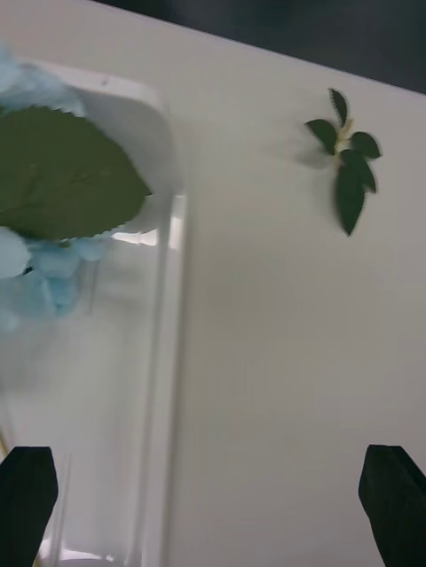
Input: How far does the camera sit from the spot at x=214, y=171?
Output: 34.9 cm
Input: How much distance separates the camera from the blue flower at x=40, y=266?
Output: 23.2 cm
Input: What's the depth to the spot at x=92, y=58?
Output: 34.9 cm
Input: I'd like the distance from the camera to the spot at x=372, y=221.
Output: 37.8 cm
